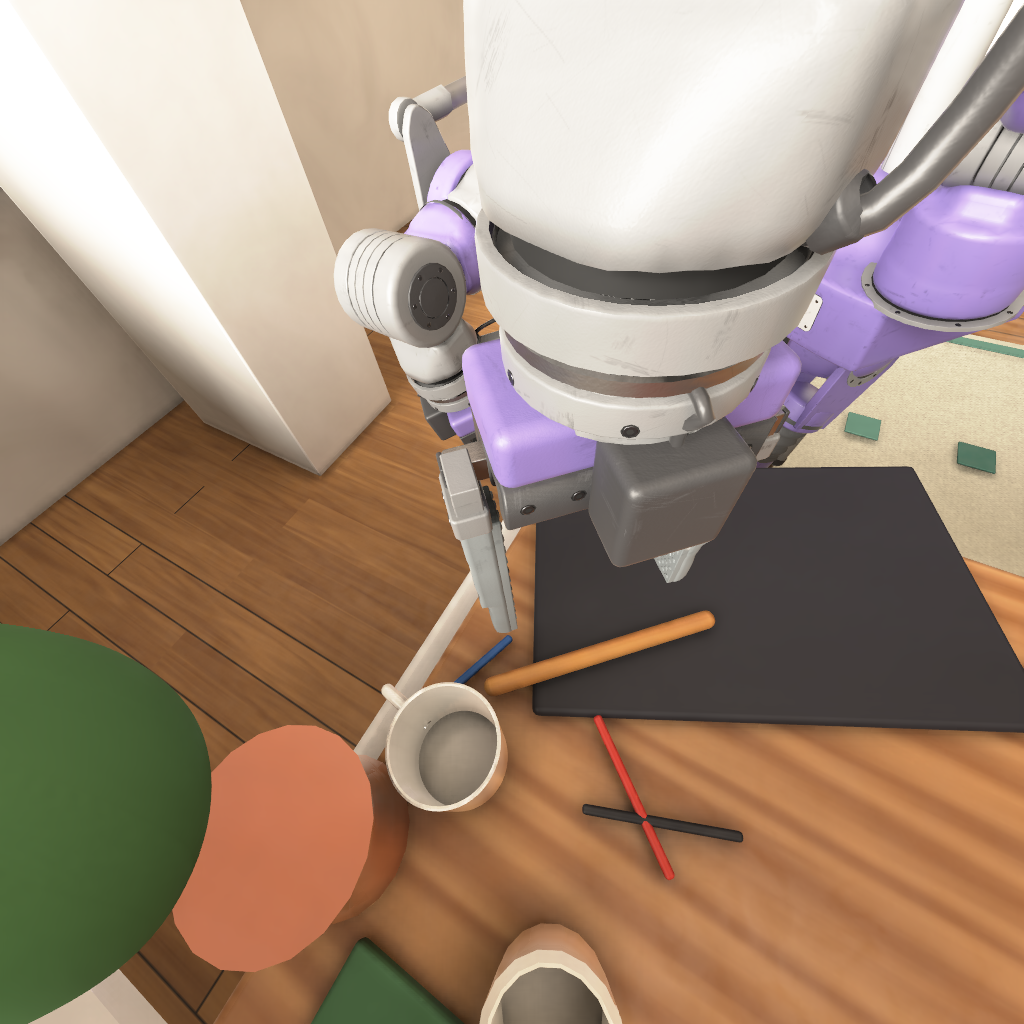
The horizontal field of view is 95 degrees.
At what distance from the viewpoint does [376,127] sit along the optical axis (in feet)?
7.410

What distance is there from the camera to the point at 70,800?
0.120 metres

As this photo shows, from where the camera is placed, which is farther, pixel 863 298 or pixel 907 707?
pixel 863 298

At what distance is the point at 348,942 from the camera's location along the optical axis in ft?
1.224

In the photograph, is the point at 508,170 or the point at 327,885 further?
the point at 327,885

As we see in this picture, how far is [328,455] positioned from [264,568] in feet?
1.431

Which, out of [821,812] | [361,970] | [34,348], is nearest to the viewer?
[361,970]

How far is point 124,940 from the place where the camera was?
142 millimetres

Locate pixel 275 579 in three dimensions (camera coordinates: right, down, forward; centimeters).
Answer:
(-72.3, 20.6, 143.3)

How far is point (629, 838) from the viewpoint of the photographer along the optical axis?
1.304ft

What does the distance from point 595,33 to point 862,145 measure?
0.038 m

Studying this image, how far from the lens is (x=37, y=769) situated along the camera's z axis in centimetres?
11.6

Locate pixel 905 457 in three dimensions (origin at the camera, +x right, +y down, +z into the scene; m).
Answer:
(1.261, -0.175, 1.503)

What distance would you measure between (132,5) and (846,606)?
1.442m

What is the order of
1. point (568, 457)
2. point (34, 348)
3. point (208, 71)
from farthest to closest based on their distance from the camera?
point (34, 348)
point (208, 71)
point (568, 457)

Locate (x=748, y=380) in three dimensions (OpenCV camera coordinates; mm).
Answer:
(50, -28, 99)

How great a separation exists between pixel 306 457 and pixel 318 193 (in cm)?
138.6

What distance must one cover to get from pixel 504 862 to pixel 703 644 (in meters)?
0.267

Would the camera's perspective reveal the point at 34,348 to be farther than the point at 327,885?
Yes

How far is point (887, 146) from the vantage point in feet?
0.228

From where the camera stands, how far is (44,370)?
1.515 m

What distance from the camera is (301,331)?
1.361 metres

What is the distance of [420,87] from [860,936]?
10.838ft
